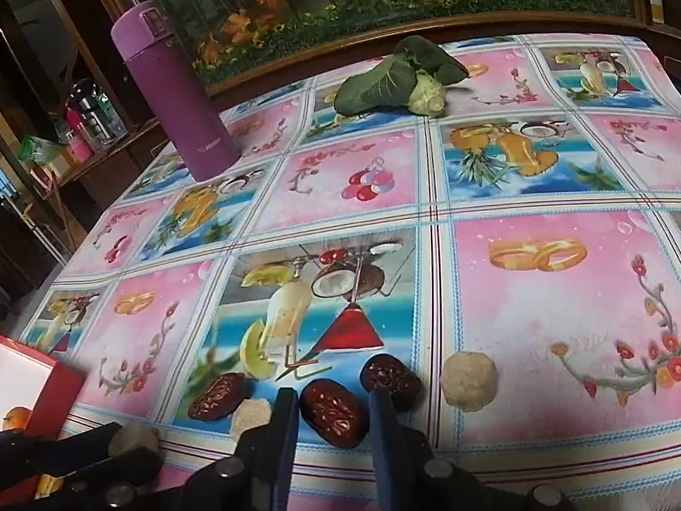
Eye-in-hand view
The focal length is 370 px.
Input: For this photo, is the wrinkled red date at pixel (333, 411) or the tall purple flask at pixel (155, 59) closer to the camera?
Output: the wrinkled red date
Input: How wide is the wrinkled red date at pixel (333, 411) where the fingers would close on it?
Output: approximately 1.8 cm
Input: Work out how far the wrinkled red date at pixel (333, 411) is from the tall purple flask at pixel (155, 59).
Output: approximately 36.7 cm
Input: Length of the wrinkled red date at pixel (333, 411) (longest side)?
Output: approximately 2.8 cm
